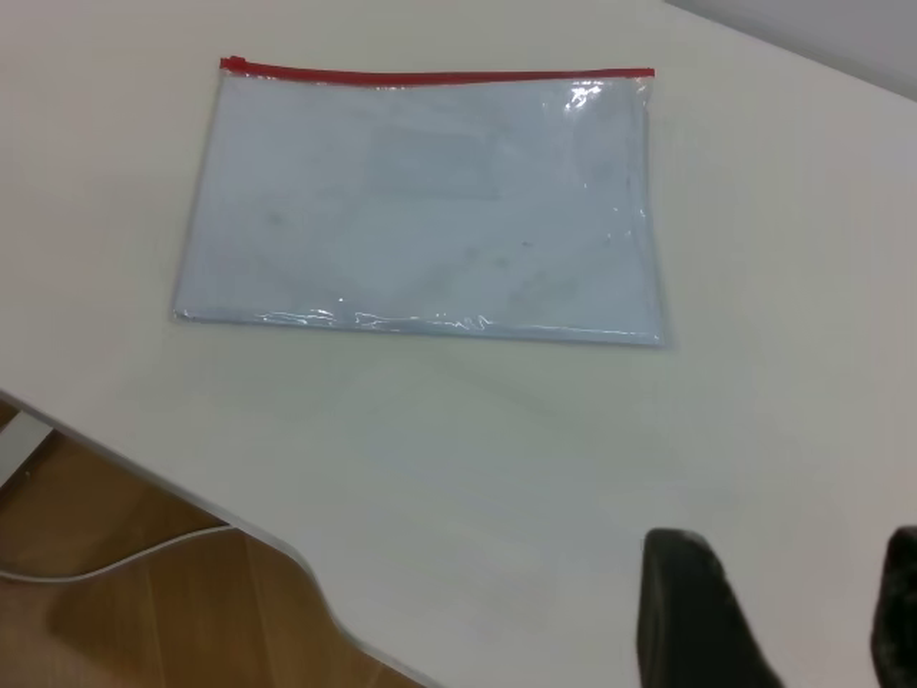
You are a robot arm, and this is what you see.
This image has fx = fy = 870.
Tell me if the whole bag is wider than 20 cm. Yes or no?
yes

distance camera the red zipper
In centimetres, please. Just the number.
67.8

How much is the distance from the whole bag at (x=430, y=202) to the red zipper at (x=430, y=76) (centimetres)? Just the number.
12.7

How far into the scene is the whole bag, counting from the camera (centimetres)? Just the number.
61.3

